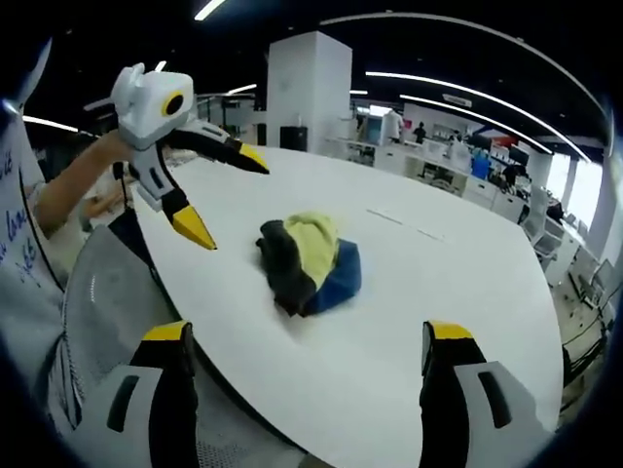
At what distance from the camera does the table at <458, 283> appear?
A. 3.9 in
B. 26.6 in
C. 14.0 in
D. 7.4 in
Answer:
C.
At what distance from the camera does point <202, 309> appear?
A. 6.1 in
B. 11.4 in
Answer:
B.
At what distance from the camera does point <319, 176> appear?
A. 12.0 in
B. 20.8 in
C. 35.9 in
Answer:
C.
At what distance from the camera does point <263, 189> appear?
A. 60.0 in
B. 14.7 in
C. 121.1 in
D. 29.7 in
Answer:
D.
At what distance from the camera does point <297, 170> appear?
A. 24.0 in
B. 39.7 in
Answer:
B.
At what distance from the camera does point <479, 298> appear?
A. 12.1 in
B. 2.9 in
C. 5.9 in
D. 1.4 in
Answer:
A.
